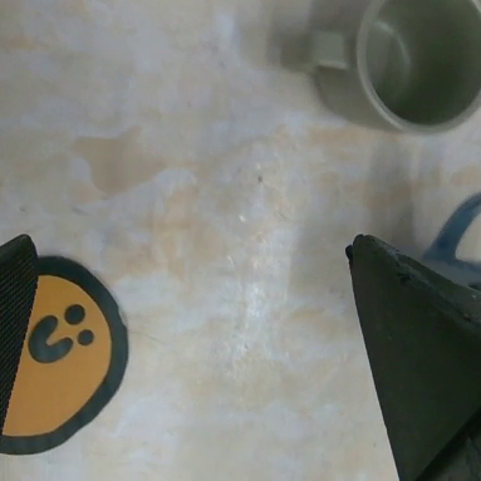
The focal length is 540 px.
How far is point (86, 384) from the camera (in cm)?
24.9
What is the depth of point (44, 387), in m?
0.244
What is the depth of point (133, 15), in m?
0.239
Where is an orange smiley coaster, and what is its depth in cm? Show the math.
Location: (75, 352)
Opposite edges: (53, 446), (90, 273)
Size in pixels = √((90 - 53)² + (446 - 273)²) = 177 px
Physical size ≈ 8.3 cm
Distance = focal length · physical size / size in pixels = 540 · 8.3 / 177 = 25.3 cm
